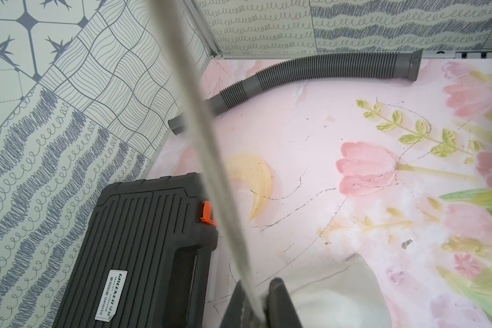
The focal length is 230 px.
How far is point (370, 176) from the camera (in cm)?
39.9
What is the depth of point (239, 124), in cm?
55.4
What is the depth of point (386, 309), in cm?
31.2
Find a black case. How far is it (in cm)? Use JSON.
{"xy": [148, 237], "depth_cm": 40.3}
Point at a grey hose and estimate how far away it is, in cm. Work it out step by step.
Location: (375, 65)
Opposite edges: (217, 94), (421, 57)
Apparent span = sqrt((421 - 217)**2 + (94 - 57)**2) = 207 px
True span ~ 42.7 cm
Distance from the camera = focal length * true span / apparent span = 230 * 42.7 / 207 = 47.4 cm
